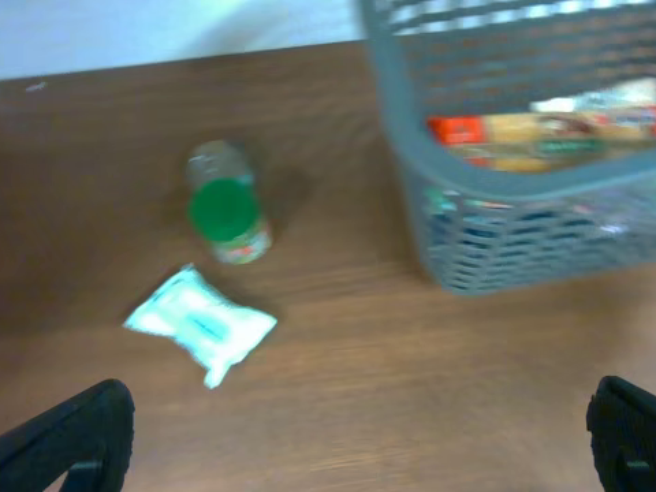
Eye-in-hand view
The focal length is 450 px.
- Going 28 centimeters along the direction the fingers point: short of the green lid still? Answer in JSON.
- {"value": true}
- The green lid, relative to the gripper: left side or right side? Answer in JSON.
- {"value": "left"}
